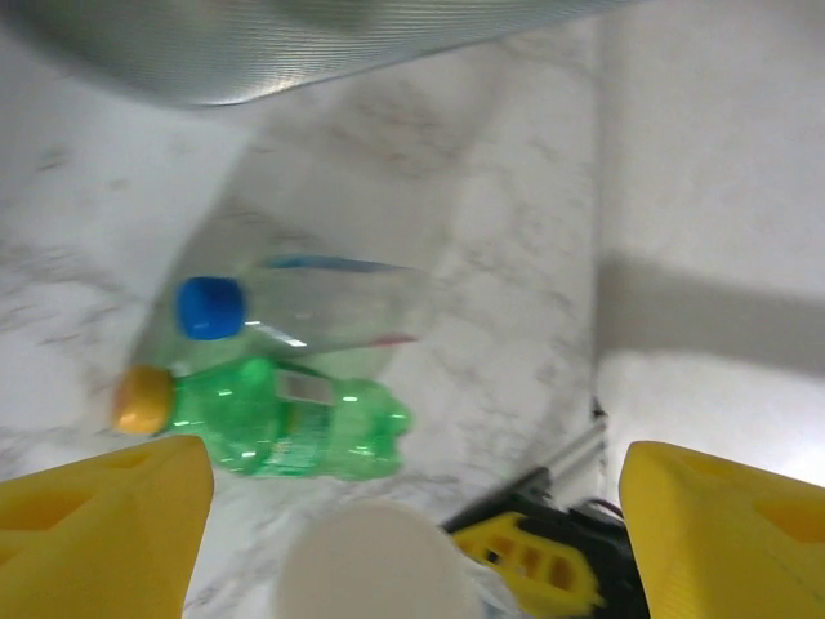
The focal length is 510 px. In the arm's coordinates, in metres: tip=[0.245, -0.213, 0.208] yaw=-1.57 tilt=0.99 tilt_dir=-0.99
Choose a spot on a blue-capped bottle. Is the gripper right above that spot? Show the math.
Blue-capped bottle: pixel (313, 303)
Spot straight below the gripper: (62, 360)
Error right in the image ~ 0.141 m
Error up in the image ~ 0.022 m
Image right, in the arm's axes = (cos(yaw), sin(yaw)) = (cos(-1.57), sin(-1.57)) = (0.001, -1.000)
Image up, in the arm's axes = (-sin(yaw), cos(yaw)) = (1.000, 0.001)
Move = error right * image right + error up * image up = 0.141 * (0.001, -1.000) + 0.022 * (1.000, 0.001) = (0.022, -0.141) m
Target = tip + move = (0.245, -0.213) + (0.022, -0.141) = (0.267, -0.354) m
Length of the move = sqrt(0.022**2 + (-0.141)**2) = 0.143 m
Lined up (within 0.02 m)? 0.143 >= 0.02, so no
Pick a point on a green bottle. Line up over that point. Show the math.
Green bottle: pixel (267, 418)
Spot straight below the gripper: (62, 360)
Error right in the image ~ 0.070 m
Error up in the image ~ -0.031 m
Image right, in the arm's axes = (cos(yaw), sin(yaw)) = (cos(-1.57), sin(-1.57)) = (0.001, -1.000)
Image up, in the arm's axes = (-sin(yaw), cos(yaw)) = (1.000, 0.001)
Move = error right * image right + error up * image up = 0.070 * (0.001, -1.000) + (-0.031) * (1.000, 0.001) = (-0.031, -0.070) m
Target = tip + move = (0.245, -0.213) + (-0.031, -0.070) = (0.214, -0.283) m
Length of the move = sqrt((-0.031)**2 + (-0.070)**2) = 0.077 m
Lined up already (within 0.02 m)? 0.077 >= 0.02, so no
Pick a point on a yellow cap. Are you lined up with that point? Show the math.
Yellow cap: pixel (142, 412)
Spot straight below the gripper: (62, 360)
Error right in the image ~ 0.020 m
Error up in the image ~ -0.021 m
Image right, in the arm's axes = (cos(yaw), sin(yaw)) = (cos(-1.57), sin(-1.57)) = (0.001, -1.000)
Image up, in the arm's axes = (-sin(yaw), cos(yaw)) = (1.000, 0.001)
Move = error right * image right + error up * image up = 0.020 * (0.001, -1.000) + (-0.021) * (1.000, 0.001) = (-0.021, -0.020) m
Target = tip + move = (0.245, -0.213) + (-0.021, -0.020) = (0.224, -0.233) m
Length of the move = sqrt((-0.021)**2 + (-0.020)**2) = 0.029 m
Lined up (within 0.02 m)? 0.029 >= 0.02, so no
